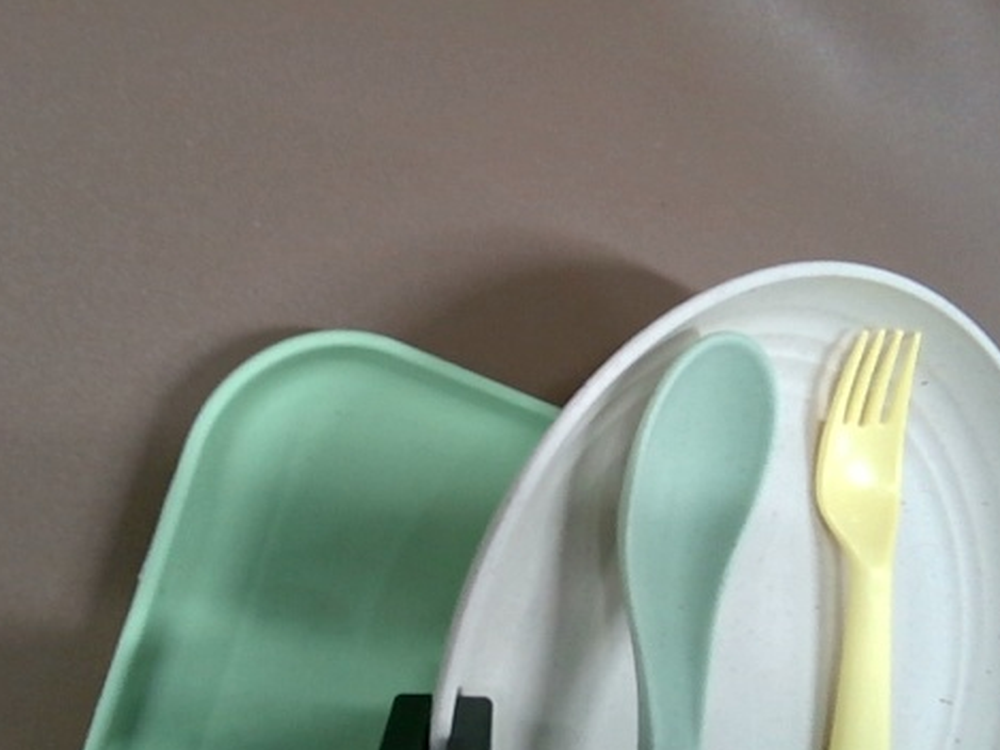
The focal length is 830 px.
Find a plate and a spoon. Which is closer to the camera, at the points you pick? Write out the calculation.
Plate: at (986, 593), depth ≈ 22.2 cm
Spoon: at (702, 446), depth ≈ 16.9 cm
Depths: 16.9 < 22.2
Closer to the camera: spoon
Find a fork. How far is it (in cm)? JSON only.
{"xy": [866, 414], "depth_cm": 19.8}
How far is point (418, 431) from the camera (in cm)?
19.1
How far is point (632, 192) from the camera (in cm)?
22.0
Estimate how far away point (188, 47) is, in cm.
16.4
